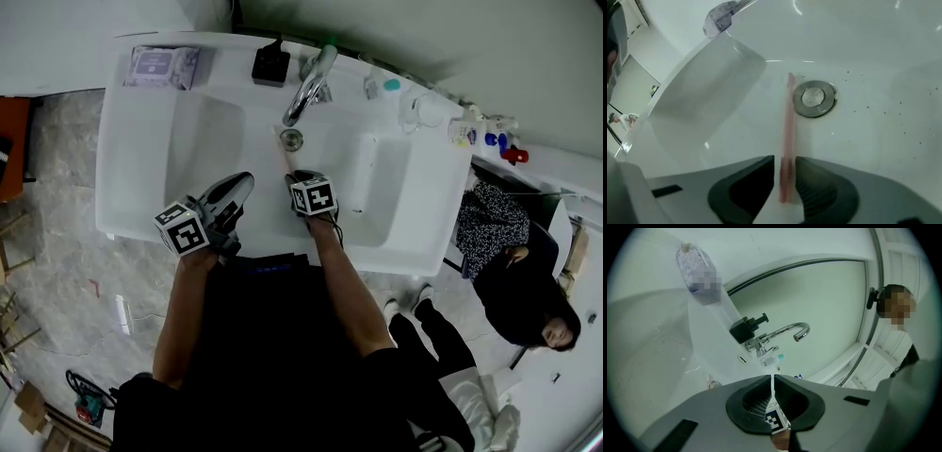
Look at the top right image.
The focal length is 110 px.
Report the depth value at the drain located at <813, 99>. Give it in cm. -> 14.7 cm
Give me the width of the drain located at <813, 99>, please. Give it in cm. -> 6.0 cm
